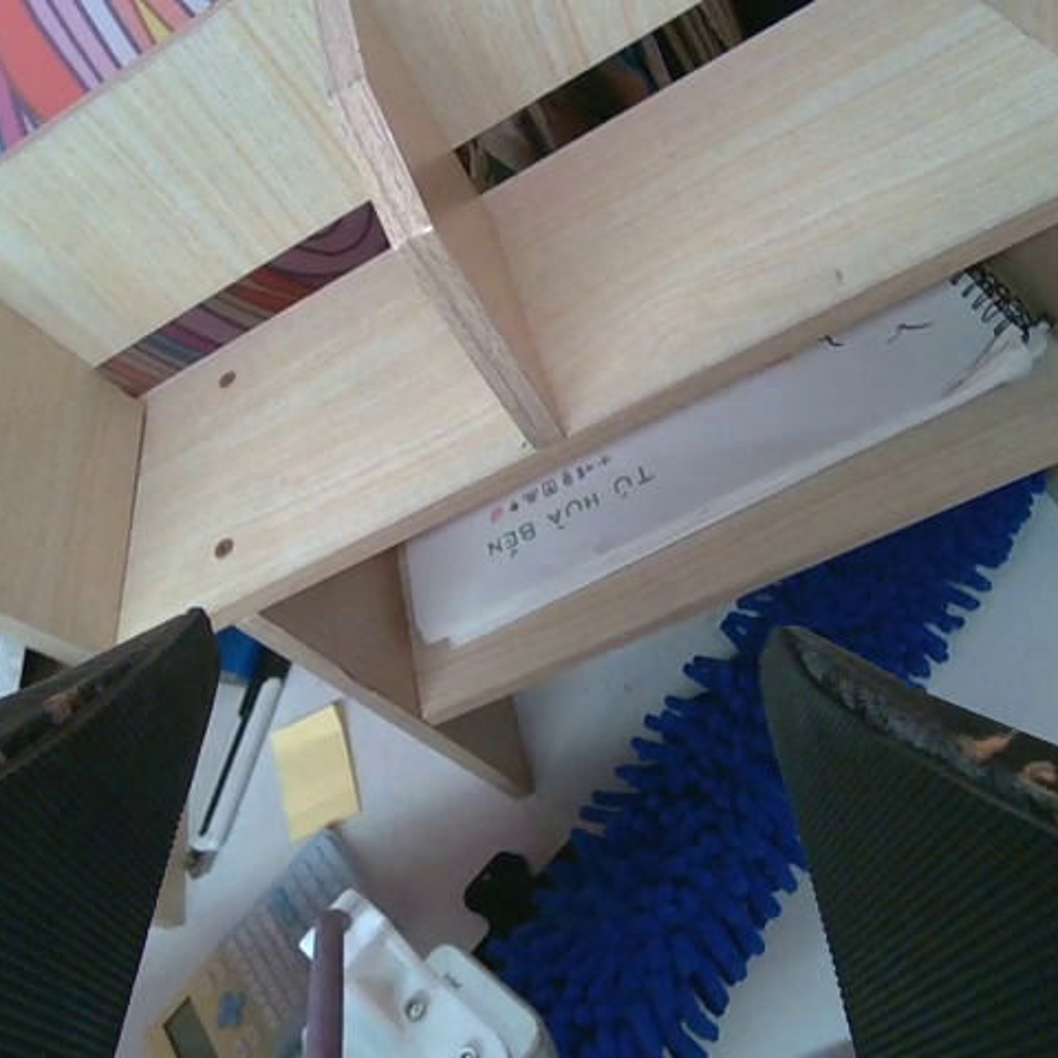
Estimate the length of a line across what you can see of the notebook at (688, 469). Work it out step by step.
Physical size ≈ 29.1 cm
Opposite edges: (410, 603), (1023, 308)
Size in the image = √((1023 − 410)² + (603 − 308)²) = 680 px
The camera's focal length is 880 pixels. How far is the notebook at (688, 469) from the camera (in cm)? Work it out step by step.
Distance from the camera = focal length × physical size ÷ size in the image = 880 × 29.1 ÷ 680 = 37.7 cm
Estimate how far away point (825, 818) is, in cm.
12.2
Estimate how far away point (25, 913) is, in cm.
9.1
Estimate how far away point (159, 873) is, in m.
0.127
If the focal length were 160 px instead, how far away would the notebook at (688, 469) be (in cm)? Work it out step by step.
Distance from the camera = focal length × physical size ÷ size in the image = 160 × 29.1 ÷ 680 = 6.8 cm
